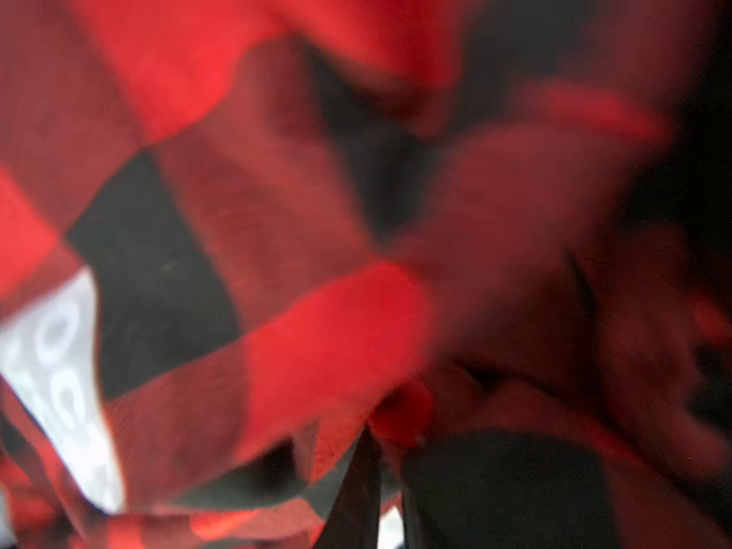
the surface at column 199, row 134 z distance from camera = 7.2 cm
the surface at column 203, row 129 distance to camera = 7.2 cm
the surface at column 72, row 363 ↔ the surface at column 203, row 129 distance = 6.7 cm
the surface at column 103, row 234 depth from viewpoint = 7.9 cm
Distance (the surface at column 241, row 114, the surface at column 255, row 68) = 0.9 cm
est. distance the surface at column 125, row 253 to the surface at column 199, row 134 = 3.2 cm
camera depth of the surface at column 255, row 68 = 6.7 cm
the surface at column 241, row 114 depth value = 6.9 cm
